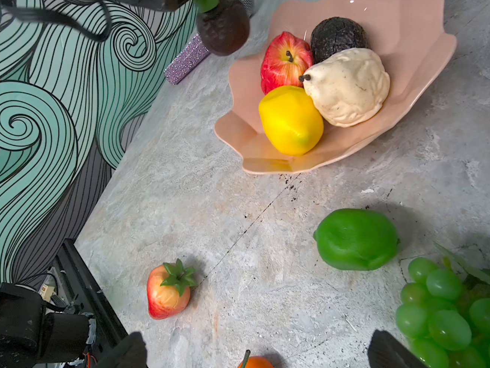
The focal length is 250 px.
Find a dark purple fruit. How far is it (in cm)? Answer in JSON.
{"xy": [222, 24], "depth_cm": 27.7}
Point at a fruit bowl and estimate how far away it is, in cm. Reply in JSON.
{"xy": [396, 10], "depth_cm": 26.1}
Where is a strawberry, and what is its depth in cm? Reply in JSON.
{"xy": [170, 283], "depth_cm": 29.4}
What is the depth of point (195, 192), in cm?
40.4
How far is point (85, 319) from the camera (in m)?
0.395
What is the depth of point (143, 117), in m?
0.687
